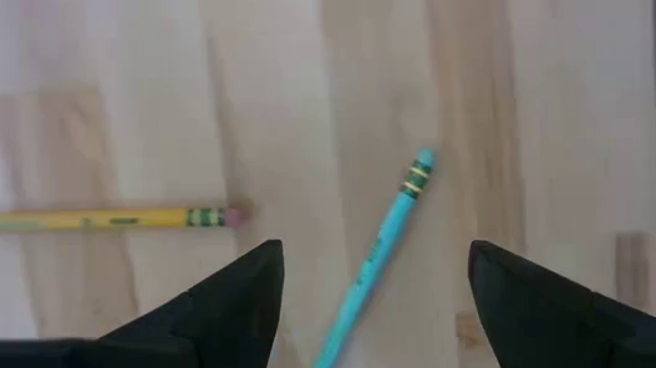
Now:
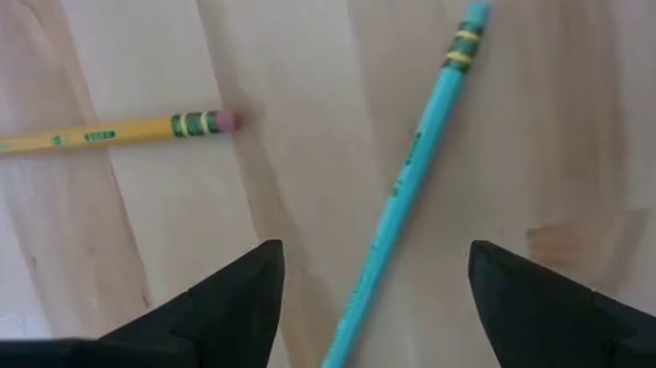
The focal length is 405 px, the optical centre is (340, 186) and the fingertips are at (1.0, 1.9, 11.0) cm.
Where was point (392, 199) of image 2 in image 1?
[356, 287]
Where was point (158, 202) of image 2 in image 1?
[165, 277]
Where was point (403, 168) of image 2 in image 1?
[366, 264]
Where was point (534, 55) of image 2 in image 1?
[466, 191]
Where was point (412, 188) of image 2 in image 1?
[372, 280]
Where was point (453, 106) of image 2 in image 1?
[406, 221]
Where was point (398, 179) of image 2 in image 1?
[362, 273]
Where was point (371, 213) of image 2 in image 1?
[337, 297]
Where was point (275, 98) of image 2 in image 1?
[271, 203]
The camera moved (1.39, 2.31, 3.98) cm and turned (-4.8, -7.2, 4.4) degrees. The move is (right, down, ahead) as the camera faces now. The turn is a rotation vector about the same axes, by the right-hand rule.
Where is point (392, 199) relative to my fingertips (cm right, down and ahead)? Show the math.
Match in image 1: (356, 287)
Lens distortion: small
Corrected for the turn = (356, 287) rotated by (4.8, 7.2, -4.4) degrees = (413, 249)
Parallax in y = 249 - 199 = 50 px
Pixels from centre = 249 - 186 = 63 px
Depth = (focal length * move down - pixels from centre * move ahead) / parallax = (405 * 2.31 - 63 * 3.98) / 50 = (935.55 - 250.74) / 50 = 684.81 / 50 = 13.7 cm
Right of the camera = (x - centre x) * depth / focal length = (392 - 340) * 13.7 / 405 = 1.8 cm
Down from the camera = (y - centre y) * depth / focal length = (199 - 186) * 13.7 / 405 = 0.4 cm
Offset = (right, down, depth) - fingertips = (1.8, 0.4, 13.7) - (1.0, 1.9, 11.0) = (0.8, -1.5, 2.7) cm
If I closed now, would that point be between the fingertips? no
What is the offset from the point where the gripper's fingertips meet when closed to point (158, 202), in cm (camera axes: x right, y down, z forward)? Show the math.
Match in image 1: (165, 277)
Lens distortion: small
Corrected for the turn = (165, 277) rotated by (4.8, 7.2, -4.4) degrees = (230, 249)
Parallax in x = 230 - 158 = 72 px
Pixels from centre = 230 - 340 = -110 px
Depth = (focal length * move right - pixels from centre * move ahead) / parallax = (405 * 1.39 - (-110) * 3.98) / 72 = (562.95 - (-437.8)) / 72 = 1000.75 / 72 = 13.9 cm
Right of the camera = (x - centre x) * depth / focal length = (158 - 340) * 13.9 / 405 = -6.2 cm
Down from the camera = (y - centre y) * depth / focal length = (202 - 186) * 13.9 / 405 = 0.5 cm
Offset = (right, down, depth) - fingertips = (-6.2, 0.5, 13.9) - (1.0, 1.9, 11.0) = (-7.2, -1.4, 2.9) cm
If I closed now, would that point be between the fingertips? no
